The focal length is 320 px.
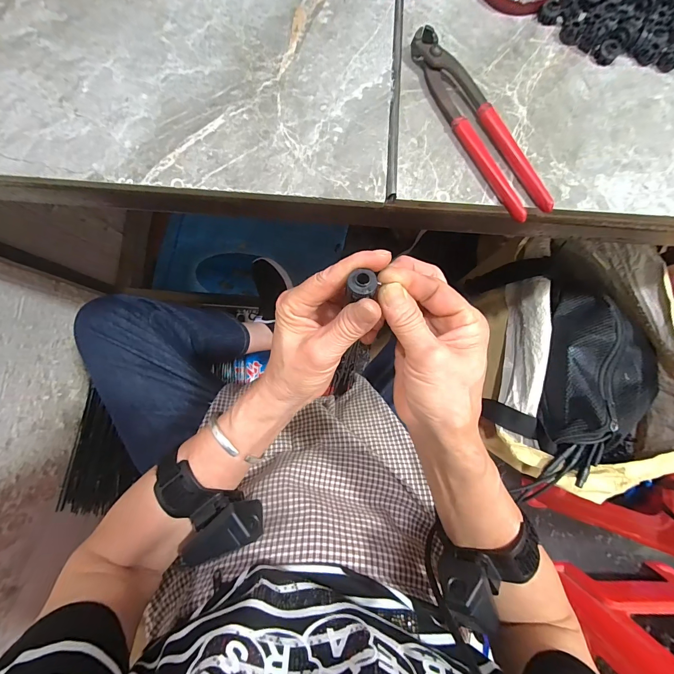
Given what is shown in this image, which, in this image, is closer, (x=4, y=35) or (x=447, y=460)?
(x=447, y=460)

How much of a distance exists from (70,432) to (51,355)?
0.208m

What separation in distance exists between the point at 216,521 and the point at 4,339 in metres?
0.673

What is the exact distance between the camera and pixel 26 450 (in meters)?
0.689

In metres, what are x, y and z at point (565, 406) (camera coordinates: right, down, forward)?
(0.326, 0.099, 0.463)

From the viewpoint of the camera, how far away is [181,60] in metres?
0.310

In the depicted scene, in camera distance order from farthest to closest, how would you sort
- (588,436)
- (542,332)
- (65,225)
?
(65,225), (542,332), (588,436)

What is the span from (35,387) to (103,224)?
0.441m

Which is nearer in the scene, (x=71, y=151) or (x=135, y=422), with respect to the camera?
(x=71, y=151)

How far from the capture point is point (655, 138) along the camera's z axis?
0.307 m

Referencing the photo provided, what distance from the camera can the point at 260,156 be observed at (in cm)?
30.0

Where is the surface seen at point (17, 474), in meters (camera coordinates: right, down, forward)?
(-0.666, 0.287, 0.675)

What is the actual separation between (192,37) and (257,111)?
0.101 metres

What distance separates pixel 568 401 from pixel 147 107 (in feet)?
2.008

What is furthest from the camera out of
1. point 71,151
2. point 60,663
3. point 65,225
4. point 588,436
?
point 65,225

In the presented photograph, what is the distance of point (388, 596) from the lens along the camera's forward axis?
0.275 metres

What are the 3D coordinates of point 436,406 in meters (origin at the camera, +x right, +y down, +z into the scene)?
(0.064, 0.045, 0.209)

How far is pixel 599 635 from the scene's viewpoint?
30.62 inches

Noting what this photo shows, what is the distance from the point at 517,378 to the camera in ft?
1.607

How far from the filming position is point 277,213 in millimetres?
1017

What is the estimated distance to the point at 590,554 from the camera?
3.188 ft

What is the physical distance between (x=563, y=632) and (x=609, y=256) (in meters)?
0.476
